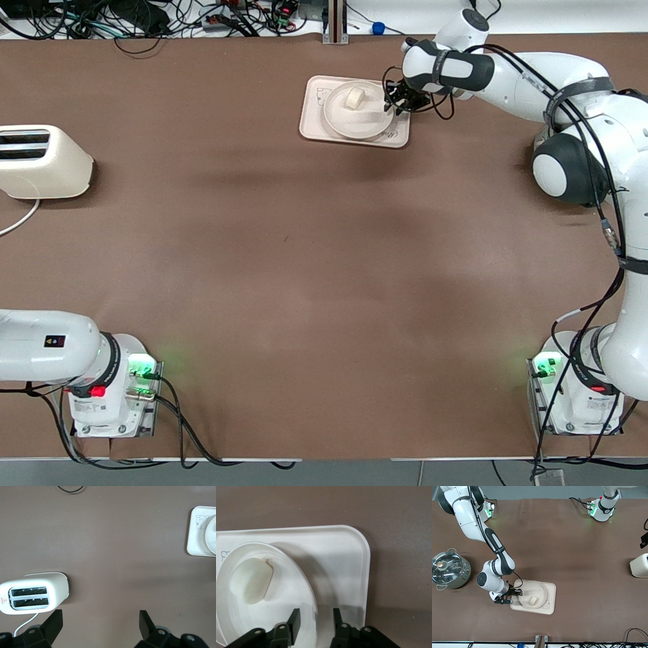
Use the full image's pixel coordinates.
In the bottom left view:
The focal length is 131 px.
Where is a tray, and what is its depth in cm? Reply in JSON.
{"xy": [199, 539], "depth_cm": 60.3}
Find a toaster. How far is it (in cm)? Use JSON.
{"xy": [34, 595], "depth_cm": 50.5}
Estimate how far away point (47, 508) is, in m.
0.588
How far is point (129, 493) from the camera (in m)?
0.583
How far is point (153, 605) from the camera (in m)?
0.643
